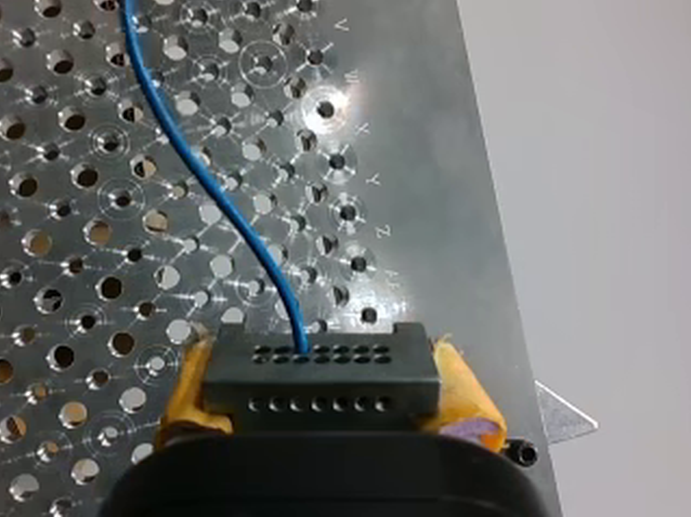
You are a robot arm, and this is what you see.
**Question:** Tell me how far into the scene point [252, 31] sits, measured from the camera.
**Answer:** 9.6 in.

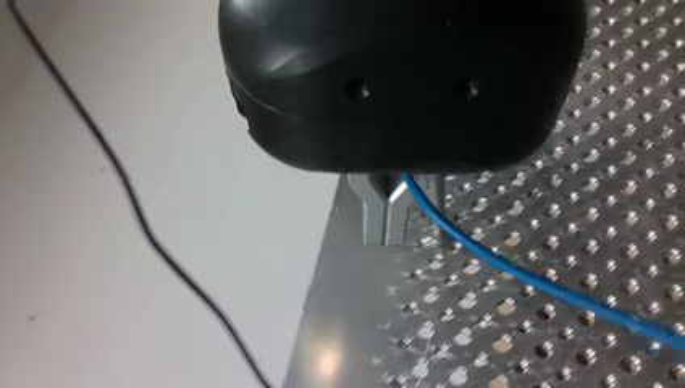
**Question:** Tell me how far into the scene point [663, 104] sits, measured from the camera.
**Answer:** 12.0 in.

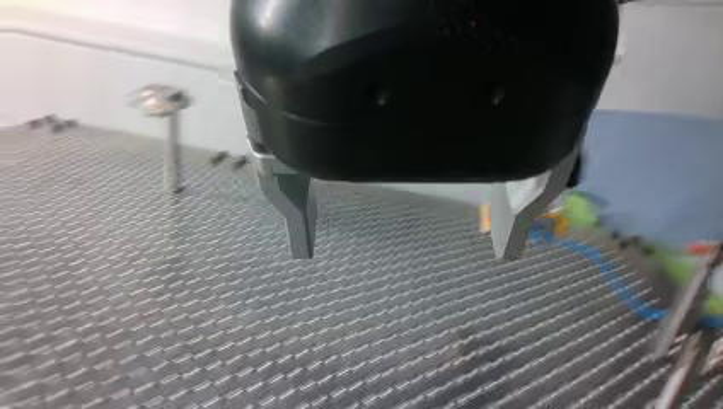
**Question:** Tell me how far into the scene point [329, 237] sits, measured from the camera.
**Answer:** 20.7 in.

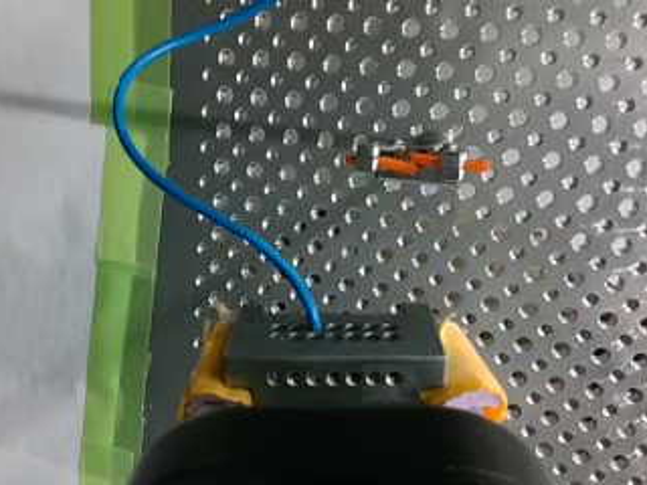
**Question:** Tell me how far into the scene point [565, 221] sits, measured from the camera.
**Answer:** 12.7 in.

